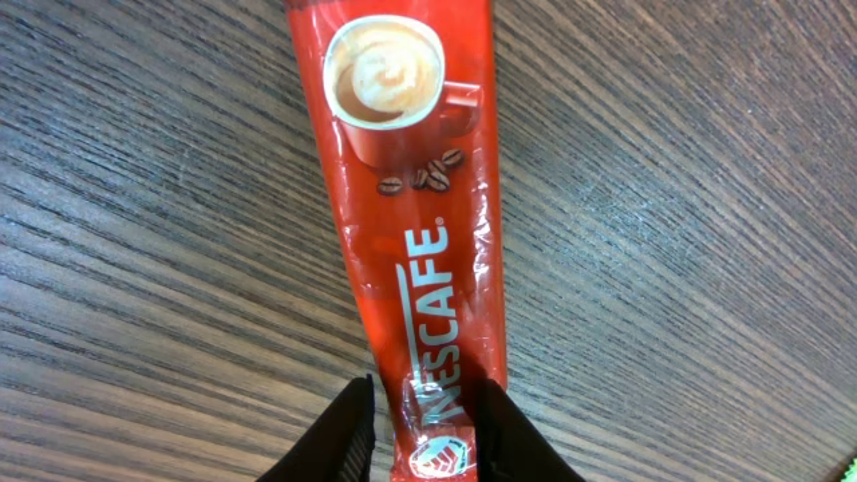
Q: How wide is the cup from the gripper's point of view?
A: I'd estimate 1.8 centimeters.
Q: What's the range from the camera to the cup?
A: The cup sits about 6.7 centimeters away.
